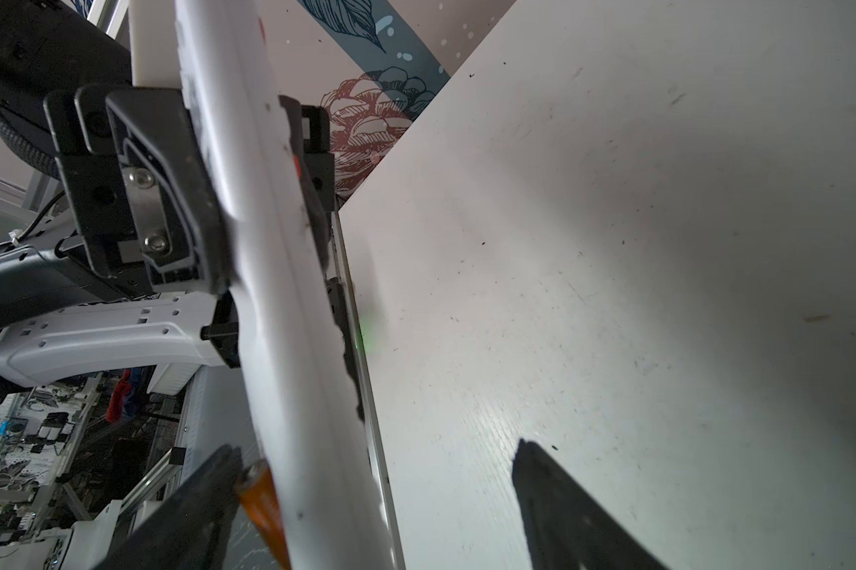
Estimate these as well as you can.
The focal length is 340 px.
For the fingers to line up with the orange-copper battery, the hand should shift 2.9 cm to the left.
